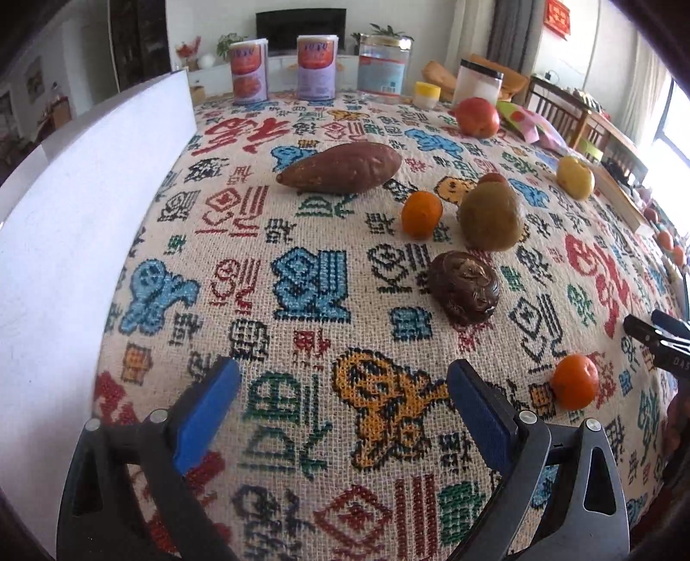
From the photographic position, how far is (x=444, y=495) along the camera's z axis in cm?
8.5

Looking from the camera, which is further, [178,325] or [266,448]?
[178,325]

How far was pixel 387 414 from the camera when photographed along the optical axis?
0.358ft

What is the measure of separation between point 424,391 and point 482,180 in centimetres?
18.4

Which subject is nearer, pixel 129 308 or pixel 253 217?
pixel 129 308

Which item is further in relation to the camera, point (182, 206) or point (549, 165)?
point (549, 165)

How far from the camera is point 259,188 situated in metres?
0.203

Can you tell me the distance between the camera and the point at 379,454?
9.8 cm

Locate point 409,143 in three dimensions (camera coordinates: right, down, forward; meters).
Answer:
(0.080, -0.167, 0.274)

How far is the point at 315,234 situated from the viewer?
0.564ft

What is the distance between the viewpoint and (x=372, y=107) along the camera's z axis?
13.88 inches

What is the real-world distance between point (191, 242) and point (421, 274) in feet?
0.511

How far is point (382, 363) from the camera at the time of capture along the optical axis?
0.124 m

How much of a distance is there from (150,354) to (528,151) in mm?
550

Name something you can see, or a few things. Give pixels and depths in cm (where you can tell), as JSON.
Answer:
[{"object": "small orange tangerine", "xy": [421, 215], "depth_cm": 15.4}, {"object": "reddish-brown tapered sweet potato", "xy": [343, 167], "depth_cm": 17.4}, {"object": "dark brown wrinkled fruit", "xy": [464, 287], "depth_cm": 12.7}, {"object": "white box wall", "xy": [86, 207]}, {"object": "dull green-brown oval fruit", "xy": [490, 217], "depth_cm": 14.7}, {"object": "red apple", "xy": [478, 116], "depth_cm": 28.3}]

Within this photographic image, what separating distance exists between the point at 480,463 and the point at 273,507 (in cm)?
9.6

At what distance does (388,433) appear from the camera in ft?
0.341

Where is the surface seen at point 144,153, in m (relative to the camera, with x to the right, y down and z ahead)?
(-0.174, -0.116, 0.165)
